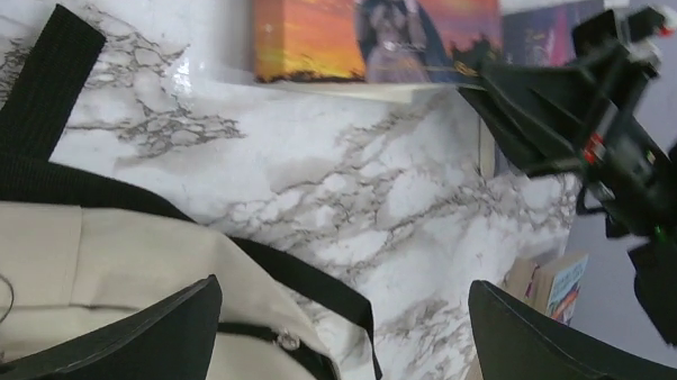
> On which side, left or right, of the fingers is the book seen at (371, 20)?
right
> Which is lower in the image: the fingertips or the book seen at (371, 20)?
the fingertips
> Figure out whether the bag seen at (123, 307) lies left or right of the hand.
left
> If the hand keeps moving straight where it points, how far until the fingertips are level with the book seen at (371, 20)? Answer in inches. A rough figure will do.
7 inches
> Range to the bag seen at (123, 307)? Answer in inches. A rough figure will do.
9 inches
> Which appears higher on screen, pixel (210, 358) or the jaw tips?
the jaw tips
